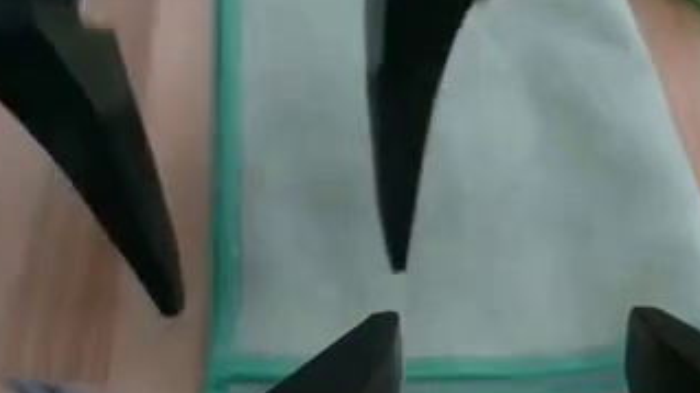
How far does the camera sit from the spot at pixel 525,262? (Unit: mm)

232 millimeters

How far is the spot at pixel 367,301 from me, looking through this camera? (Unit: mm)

212 millimeters

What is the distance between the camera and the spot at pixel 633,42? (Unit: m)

0.301 meters

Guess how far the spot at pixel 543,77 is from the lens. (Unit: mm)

276 millimeters

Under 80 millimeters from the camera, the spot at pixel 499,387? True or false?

false

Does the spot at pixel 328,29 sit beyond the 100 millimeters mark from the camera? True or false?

true

